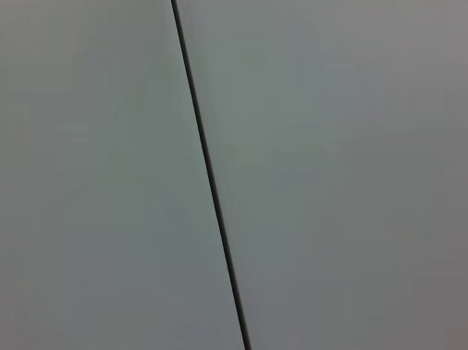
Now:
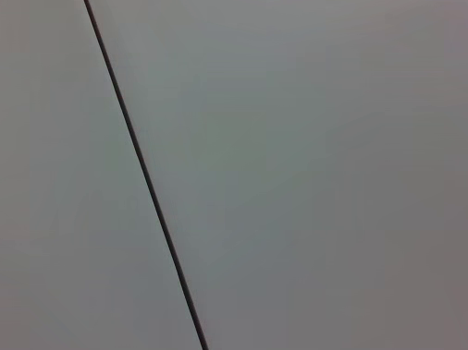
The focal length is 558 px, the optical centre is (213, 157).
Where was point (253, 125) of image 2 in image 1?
[362, 198]
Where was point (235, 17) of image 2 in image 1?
[350, 66]
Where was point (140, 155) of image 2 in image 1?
[221, 217]
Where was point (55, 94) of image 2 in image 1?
[133, 134]
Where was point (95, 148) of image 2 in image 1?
[171, 202]
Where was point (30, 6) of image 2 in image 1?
[120, 32]
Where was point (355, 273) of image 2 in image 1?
out of view
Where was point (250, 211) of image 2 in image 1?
[349, 306]
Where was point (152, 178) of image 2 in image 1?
[232, 247]
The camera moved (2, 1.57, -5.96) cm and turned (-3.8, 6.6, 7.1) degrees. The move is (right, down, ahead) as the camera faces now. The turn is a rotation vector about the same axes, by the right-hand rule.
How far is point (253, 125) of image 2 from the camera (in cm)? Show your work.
Match in image 1: (362, 198)
Lens distortion: small
With the camera's turn undone = (362, 198) rotated by (3.8, -6.6, -7.1) degrees = (296, 146)
Parallax in x = 296 - 253 = 43 px
Pixels from centre = 296 - 213 = 83 px
Depth = (focal length × move right - pixels from centre × move ahead) / parallax = (558 × 2 - 83 × (-5.96)) / 43 = (1116 - (-494.68)) / 43 = 1610.68 / 43 = 37.5 cm
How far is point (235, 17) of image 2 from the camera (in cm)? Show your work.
Match in image 1: (350, 66)
Lens distortion: small
With the camera's turn undone = (350, 66) rotated by (3.8, -6.6, -7.1) degrees = (271, 18)
Parallax in x = 271 - 235 = 36 px
Pixels from centre = 271 - 213 = 58 px
Depth = (focal length × move right - pixels from centre × move ahead) / parallax = (558 × 2 - 58 × (-5.96)) / 36 = (1116 - (-345.68)) / 36 = 1461.68 / 36 = 40.6 cm
